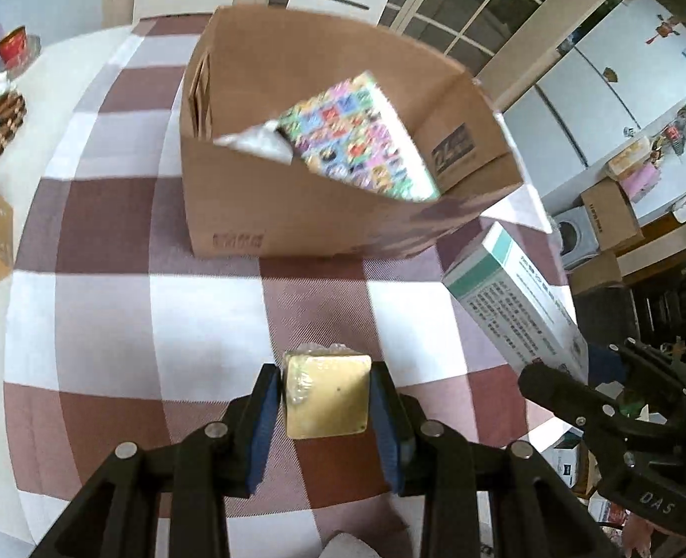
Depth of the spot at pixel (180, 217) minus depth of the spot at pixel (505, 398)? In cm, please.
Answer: -8.8 centimeters
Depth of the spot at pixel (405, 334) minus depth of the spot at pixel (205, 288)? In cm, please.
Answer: 6.5 centimeters
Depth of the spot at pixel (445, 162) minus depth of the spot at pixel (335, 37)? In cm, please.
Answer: 7.3 centimeters
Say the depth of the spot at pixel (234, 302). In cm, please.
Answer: 24.6 centimeters
